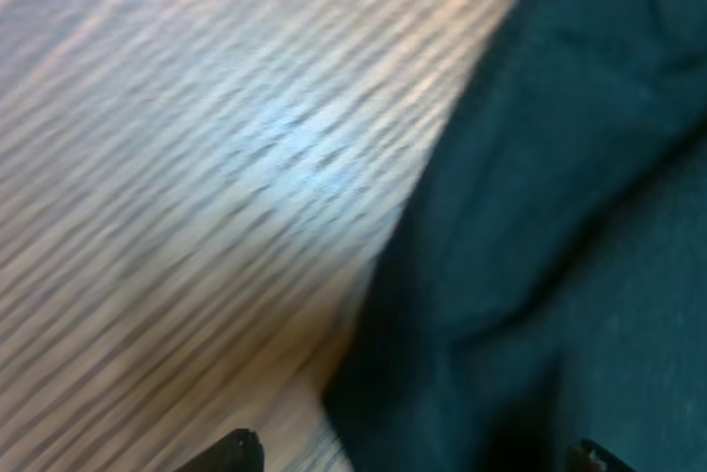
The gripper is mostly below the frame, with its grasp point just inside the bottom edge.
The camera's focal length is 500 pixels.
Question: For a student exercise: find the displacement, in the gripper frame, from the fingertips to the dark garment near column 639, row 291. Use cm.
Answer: 6.1 cm to the right; 1.0 cm up; 5.0 cm forward.

